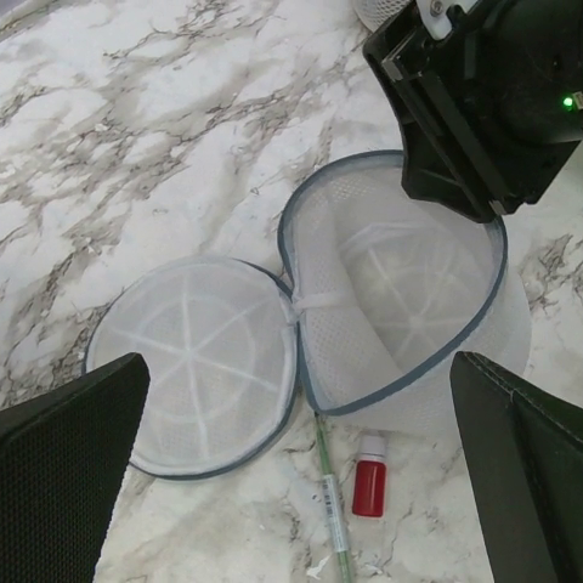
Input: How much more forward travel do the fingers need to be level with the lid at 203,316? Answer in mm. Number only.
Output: 162
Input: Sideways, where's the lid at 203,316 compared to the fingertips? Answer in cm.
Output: left: 8.2
